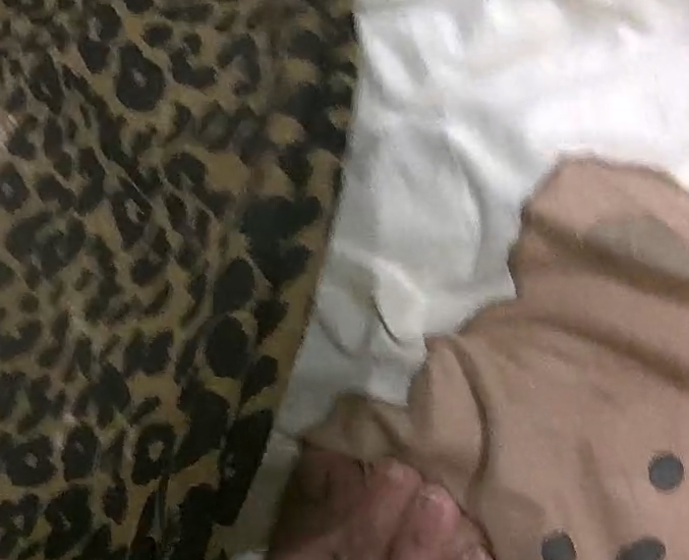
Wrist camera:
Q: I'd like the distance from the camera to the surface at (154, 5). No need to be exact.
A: Maybe 0.32 m.
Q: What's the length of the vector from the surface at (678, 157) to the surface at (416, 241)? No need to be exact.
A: Looks like 0.09 m.
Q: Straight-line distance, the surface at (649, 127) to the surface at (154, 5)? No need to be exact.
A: About 0.22 m, straight-line.
